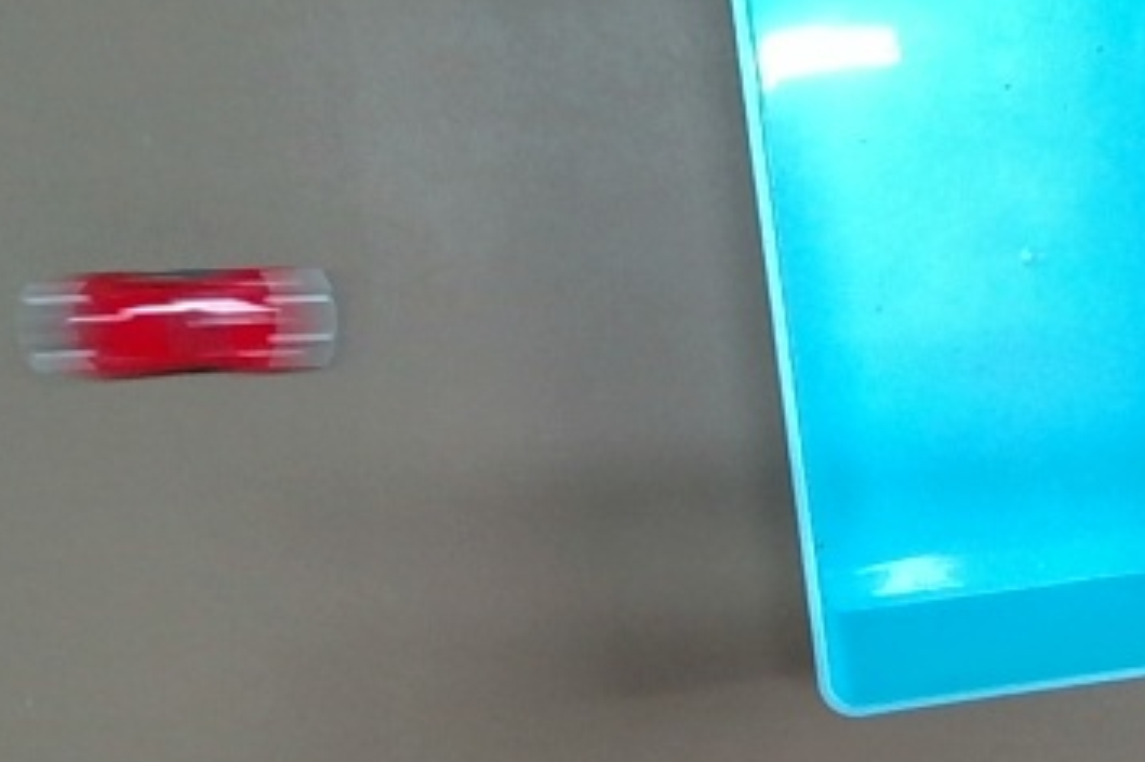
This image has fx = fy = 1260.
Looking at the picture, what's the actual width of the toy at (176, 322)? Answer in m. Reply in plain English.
The toy at (176, 322) is roughly 0.044 metres across.

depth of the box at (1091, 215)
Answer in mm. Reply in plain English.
The box at (1091, 215) has a depth from the camera of 546 millimetres.

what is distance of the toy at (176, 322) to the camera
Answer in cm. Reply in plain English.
The camera sees the toy at (176, 322) at a depth of 55.3 centimetres.

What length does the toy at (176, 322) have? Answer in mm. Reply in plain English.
Measured end to end, the toy at (176, 322) is approximately 141 millimetres.

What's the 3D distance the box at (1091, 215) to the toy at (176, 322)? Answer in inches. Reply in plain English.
The box at (1091, 215) and the toy at (176, 322) sit about 15.9 inches from each other.

